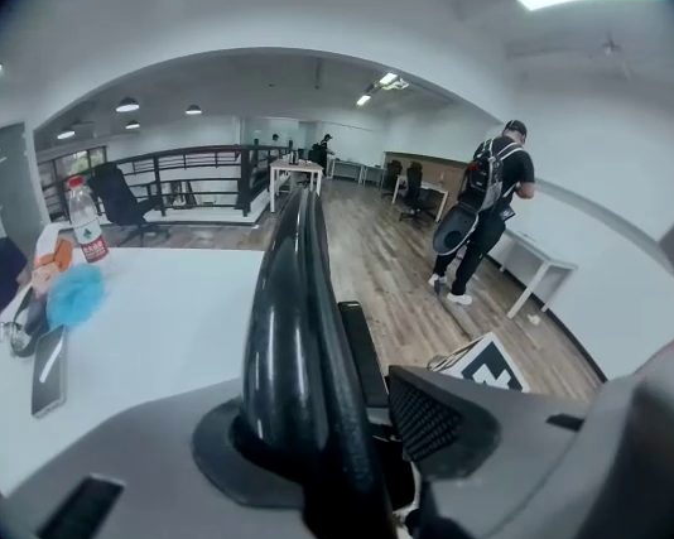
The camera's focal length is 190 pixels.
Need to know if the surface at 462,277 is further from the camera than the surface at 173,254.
yes
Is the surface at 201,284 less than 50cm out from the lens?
yes
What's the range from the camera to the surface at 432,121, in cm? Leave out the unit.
378
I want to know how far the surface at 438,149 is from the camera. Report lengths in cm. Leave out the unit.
377
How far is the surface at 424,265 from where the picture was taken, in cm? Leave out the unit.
226
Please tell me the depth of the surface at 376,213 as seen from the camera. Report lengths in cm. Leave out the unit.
384
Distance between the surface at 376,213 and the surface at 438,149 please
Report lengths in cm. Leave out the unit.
231
